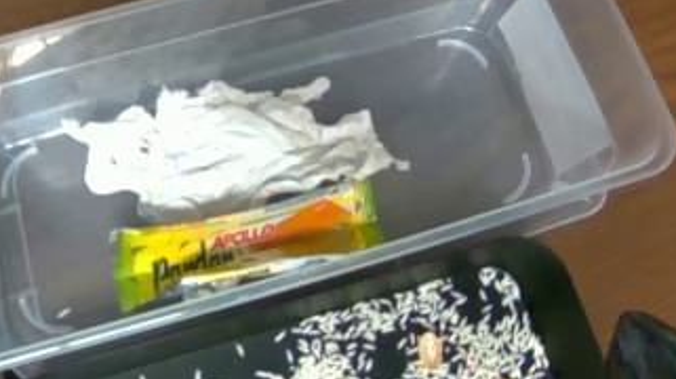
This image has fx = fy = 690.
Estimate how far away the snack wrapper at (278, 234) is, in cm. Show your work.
Real size ≈ 13.4 cm
Endpoints: (116, 272), (375, 212)
Size in the image = √((375 − 116)² + (272 − 212)²) = 266 px
Distance = focal length × real size / size in the image = 690 × 13.4 / 266 = 34.8 cm
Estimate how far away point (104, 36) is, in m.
0.312
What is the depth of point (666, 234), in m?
0.380
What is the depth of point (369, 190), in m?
0.358
